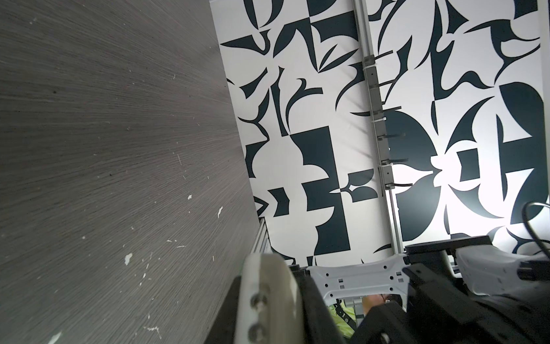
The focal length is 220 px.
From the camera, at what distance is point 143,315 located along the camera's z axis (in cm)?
22.5

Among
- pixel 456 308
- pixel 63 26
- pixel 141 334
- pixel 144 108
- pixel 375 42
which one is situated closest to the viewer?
pixel 456 308

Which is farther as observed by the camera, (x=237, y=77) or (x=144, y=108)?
(x=237, y=77)

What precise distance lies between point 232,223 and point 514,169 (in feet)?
2.892

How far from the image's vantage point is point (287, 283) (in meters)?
0.075

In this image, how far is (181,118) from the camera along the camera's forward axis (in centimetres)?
36.6

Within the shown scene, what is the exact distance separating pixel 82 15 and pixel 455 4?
0.901 m

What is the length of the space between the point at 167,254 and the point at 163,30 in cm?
32.9

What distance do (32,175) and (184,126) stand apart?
0.233 metres

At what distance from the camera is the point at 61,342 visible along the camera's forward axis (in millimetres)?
154

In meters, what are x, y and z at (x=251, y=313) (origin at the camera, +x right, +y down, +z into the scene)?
(-0.007, 0.038, 0.065)

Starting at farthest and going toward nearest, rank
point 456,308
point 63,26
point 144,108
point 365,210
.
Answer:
1. point 365,210
2. point 144,108
3. point 63,26
4. point 456,308

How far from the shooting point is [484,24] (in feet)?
2.110

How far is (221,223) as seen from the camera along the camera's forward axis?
0.448 m

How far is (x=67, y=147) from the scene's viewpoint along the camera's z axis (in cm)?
17.6

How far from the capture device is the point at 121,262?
0.209 meters

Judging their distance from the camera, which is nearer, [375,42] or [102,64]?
[102,64]

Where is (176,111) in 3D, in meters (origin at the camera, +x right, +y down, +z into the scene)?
(-0.160, -0.093, 0.352)

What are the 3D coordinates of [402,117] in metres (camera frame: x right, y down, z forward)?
(0.407, -0.165, 0.707)

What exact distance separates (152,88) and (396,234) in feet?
2.612

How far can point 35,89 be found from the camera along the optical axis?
0.159 metres

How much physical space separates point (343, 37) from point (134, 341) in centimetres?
80.1

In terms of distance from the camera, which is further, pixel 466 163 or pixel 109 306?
pixel 466 163
